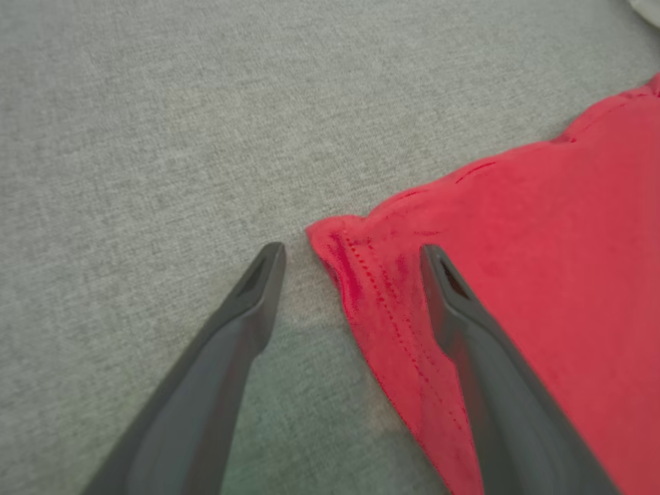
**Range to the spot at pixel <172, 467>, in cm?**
It's 5.6cm away.

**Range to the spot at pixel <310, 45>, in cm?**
It's 15.0cm away.

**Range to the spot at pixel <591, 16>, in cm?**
It's 19.9cm away.

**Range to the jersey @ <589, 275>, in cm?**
It's 12.1cm away.

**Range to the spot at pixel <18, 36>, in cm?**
It's 13.3cm away.

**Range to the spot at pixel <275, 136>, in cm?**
It's 12.8cm away.

